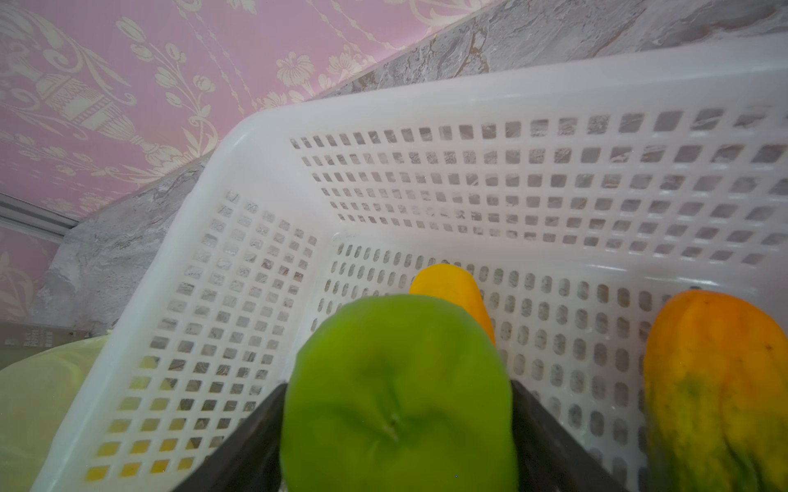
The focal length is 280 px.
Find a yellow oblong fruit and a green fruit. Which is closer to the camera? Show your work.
Yellow oblong fruit: at (715, 363), depth: about 10.0 cm
Green fruit: at (398, 400), depth: about 7.0 cm
Compare the depths: 7.0 < 10.0
Closer: green fruit
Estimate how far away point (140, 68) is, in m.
0.342
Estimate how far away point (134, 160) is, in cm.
45.7
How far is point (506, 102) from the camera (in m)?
0.116
